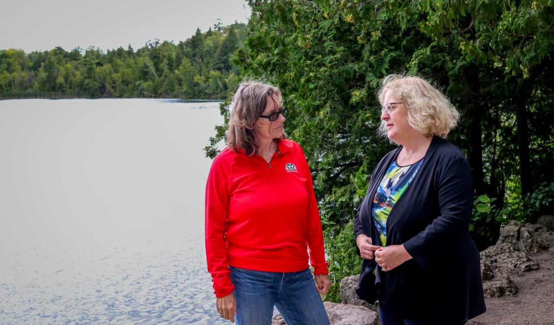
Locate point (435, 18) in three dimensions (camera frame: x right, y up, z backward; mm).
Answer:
(1371, 1244, -4398)

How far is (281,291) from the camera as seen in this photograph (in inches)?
89.3

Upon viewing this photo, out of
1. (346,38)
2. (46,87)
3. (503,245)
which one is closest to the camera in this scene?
(503,245)

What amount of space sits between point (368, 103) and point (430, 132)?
5983mm

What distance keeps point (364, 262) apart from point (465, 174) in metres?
0.64

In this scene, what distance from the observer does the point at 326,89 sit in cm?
835

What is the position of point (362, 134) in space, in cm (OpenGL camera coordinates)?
(138, 44, -818)

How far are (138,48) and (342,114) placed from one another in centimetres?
5716

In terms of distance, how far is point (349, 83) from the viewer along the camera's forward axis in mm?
8375

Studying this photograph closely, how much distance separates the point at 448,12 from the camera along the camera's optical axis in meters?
4.33

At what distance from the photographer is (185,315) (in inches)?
407

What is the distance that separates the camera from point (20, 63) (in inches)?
1575

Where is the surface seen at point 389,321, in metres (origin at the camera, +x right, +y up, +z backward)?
(0.48, -0.68, -2.19)

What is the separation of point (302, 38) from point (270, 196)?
6822 mm

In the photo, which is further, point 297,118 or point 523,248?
point 297,118

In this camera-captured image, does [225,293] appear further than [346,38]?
No

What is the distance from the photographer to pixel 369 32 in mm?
7828

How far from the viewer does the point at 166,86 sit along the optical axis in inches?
2167

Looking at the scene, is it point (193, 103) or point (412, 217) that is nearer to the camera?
point (412, 217)

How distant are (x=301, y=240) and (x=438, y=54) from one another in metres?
5.26

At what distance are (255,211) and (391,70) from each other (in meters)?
6.08

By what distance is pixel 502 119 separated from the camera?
377 inches

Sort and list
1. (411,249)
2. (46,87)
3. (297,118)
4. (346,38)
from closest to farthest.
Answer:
1. (411,249)
2. (346,38)
3. (297,118)
4. (46,87)
